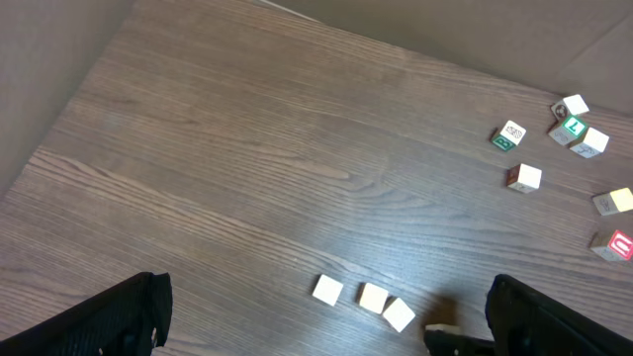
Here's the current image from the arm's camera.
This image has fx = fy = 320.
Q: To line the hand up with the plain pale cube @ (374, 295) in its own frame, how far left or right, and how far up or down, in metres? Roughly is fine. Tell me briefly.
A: Go 0.07 metres to the right and 0.24 metres down.
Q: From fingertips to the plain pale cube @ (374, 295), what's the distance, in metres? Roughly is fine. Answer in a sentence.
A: The distance separating the plain pale cube @ (374, 295) from the fingertips is 0.34 metres.
